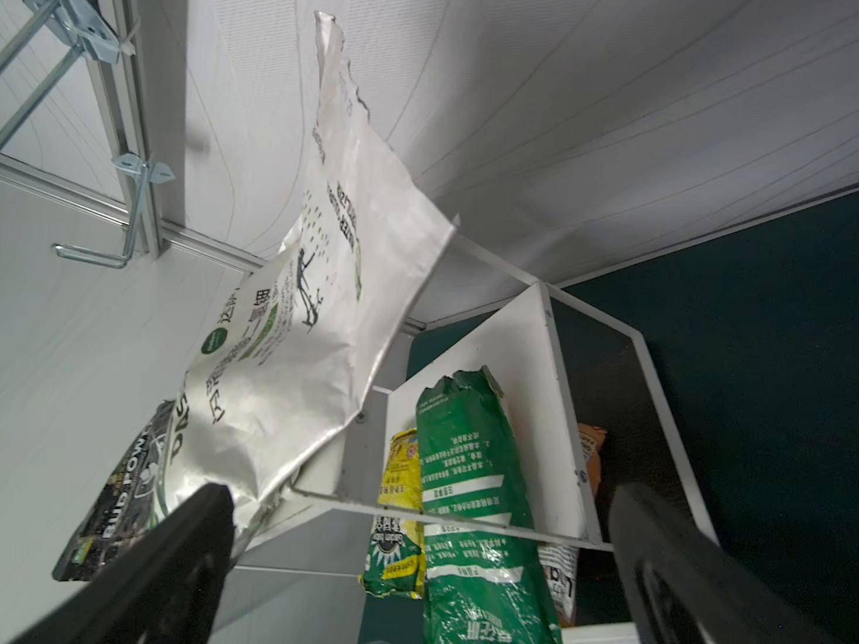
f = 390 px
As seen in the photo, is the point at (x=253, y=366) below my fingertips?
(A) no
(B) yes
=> (A) no
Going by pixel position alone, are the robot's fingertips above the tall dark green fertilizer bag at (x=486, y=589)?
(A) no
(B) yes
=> (B) yes
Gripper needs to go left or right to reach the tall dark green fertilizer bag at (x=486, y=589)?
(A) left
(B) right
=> (B) right
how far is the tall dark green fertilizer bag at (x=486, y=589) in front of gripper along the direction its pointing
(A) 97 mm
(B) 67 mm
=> (A) 97 mm
